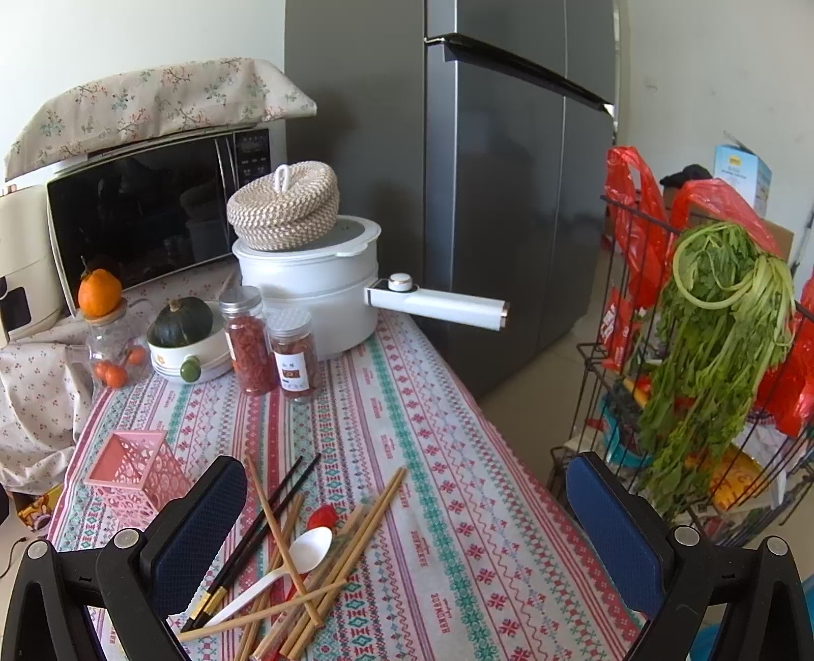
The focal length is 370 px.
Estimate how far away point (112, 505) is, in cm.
25.2
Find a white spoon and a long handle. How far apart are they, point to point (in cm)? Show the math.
White spoon: at (300, 557), depth ~ 29.9 cm
Long handle: at (438, 305), depth ~ 54.0 cm
Offset across the image ~ 29.3 cm
Depth offset = 54.0 - 29.9 = 24.1 cm
Distance = sqrt(offset across the image**2 + depth offset**2) = sqrt(29.3**2 + 24.1**2) = 37.9 cm
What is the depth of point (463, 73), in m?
0.504
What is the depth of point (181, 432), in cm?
43.4
